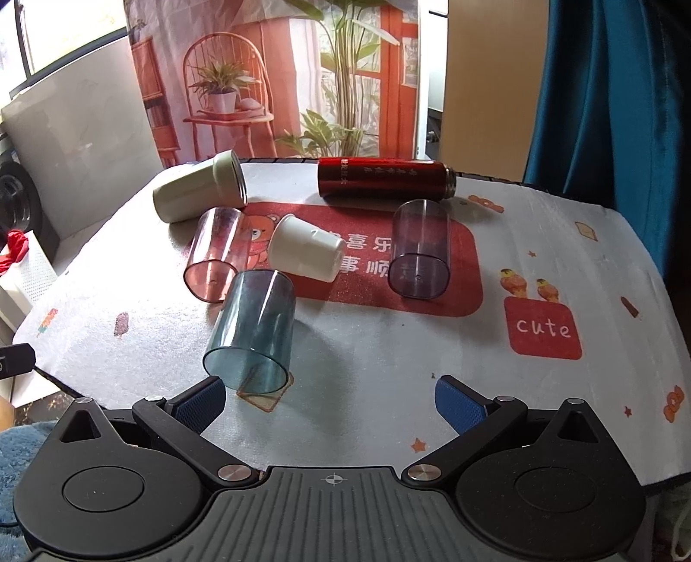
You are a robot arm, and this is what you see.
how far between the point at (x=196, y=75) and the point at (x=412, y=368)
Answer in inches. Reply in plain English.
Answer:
The direct distance between the point at (x=196, y=75) and the point at (x=412, y=368) works out to 50.0 in.
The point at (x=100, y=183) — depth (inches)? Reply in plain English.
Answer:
The depth of the point at (x=100, y=183) is 55.4 in.
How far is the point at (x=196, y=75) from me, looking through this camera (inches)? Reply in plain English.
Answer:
The camera is separated from the point at (x=196, y=75) by 36.6 in.
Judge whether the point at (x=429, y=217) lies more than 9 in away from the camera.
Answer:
yes
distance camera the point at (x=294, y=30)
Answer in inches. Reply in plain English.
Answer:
The point at (x=294, y=30) is at a depth of 27.5 in.
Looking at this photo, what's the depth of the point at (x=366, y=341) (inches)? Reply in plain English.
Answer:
From the viewpoint of this photo, the point at (x=366, y=341) is 11.7 in away.
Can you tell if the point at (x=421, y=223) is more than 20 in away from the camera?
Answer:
no
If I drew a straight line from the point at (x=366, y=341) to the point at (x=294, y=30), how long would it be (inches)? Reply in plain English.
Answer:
The point at (x=294, y=30) lies at a distance from the point at (x=366, y=341) of about 37.2 in.
